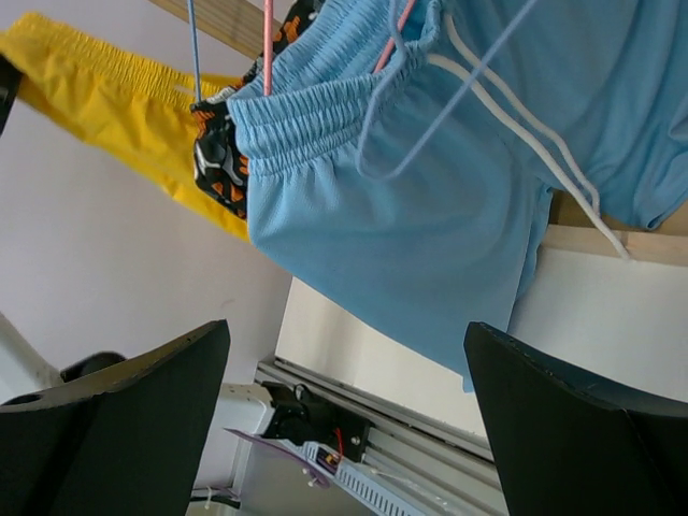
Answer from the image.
Does the light blue shorts at (430, 215) or the surface at (44, 272) sit farther from the camera?

The surface at (44, 272)

If I'm looking through this camera, how far away is the surface at (378, 350)?

71.3 centimeters

Depth to the surface at (620, 215), please.

44.8 centimeters

Pick the farther one: the surface at (307, 218) or the surface at (565, 346).

The surface at (565, 346)

How far is the surface at (307, 99) from where the picture was taken?

22.7 centimeters

Is the surface at (349, 76) at less than 50 centimeters from the camera? (yes/no)

Yes

